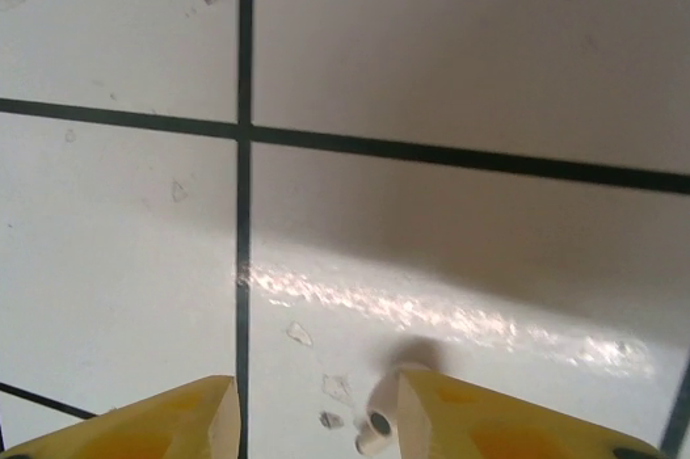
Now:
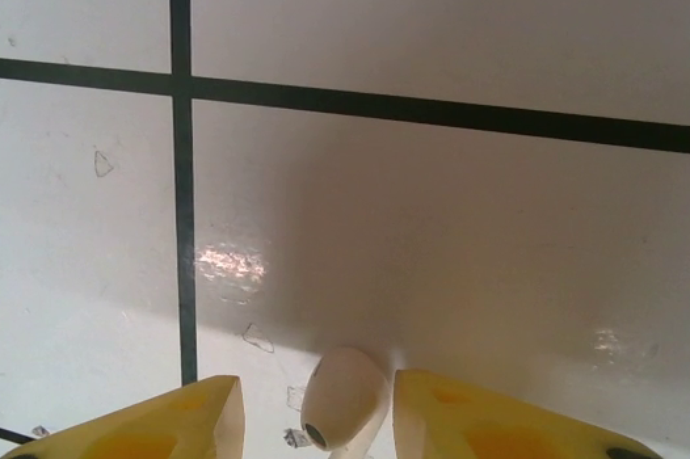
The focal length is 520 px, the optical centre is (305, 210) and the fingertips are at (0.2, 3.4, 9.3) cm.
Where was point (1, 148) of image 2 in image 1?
[99, 179]
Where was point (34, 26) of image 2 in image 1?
[131, 85]
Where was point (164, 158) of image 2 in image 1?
[228, 188]
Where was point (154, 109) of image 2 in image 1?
[221, 150]
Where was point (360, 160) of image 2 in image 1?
[387, 192]
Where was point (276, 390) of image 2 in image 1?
[313, 378]
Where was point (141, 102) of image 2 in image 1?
[211, 145]
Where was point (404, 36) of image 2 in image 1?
[421, 98]
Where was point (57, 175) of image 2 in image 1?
[142, 200]
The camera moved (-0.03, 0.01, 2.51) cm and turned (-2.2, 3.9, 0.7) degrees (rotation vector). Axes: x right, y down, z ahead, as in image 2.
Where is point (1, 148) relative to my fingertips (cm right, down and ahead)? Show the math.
Match in image 1: (99, 179)
Lens distortion: small
With the camera's turn undone = (99, 179) rotated by (2.2, -3.9, -0.7) degrees = (56, 160)
Shift in x = 56 − 1 = 55 px
Pixels from centre = 56 − 305 = -249 px
Depth = (focal length × move right − pixels from centre × move ahead) / shift = (520 × (-0.03) − (-249) × 2.51) / 55 = (-15.6 − (-624.99)) / 55 = 609.39 / 55 = 11.1 cm
Right of the camera = (x − centre x) × depth / focal length = (1 − 305) × 11.1 / 520 = -6.5 cm
Down from the camera = (y − centre y) × depth / focal length = (148 − 210) × 11.1 / 520 = -1.3 cm
From the fingertips = (right, down, depth) − fingertips = (-6.5, -1.3, 11.1) − (0.2, 3.4, 9.3) = (-6.7, -4.7, 1.8) cm
Is that point where the fingertips would close? no
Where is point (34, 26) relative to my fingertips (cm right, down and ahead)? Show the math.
Match in image 1: (131, 85)
Lens distortion: small
With the camera's turn undone = (131, 85) rotated by (2.2, -3.9, -0.7) degrees = (87, 63)
Shift in x = 87 − 34 = 53 px
Pixels from centre = 87 − 305 = -218 px
Depth = (focal length × move right − pixels from centre × move ahead) / shift = (520 × (-0.03) − (-218) × 2.51) / 53 = (-15.6 − (-547.18)) / 53 = 531.58 / 53 = 10.0 cm
Right of the camera = (x − centre x) × depth / focal length = (34 − 305) × 10.0 / 520 = -5.2 cm
Down from the camera = (y − centre y) × depth / focal length = (26 − 210) × 10.0 / 520 = -3.5 cm
From the fingertips = (right, down, depth) − fingertips = (-5.2, -3.5, 10.0) − (0.2, 3.4, 9.3) = (-5.4, -6.9, 0.7) cm
Is that point where the fingertips would close? no
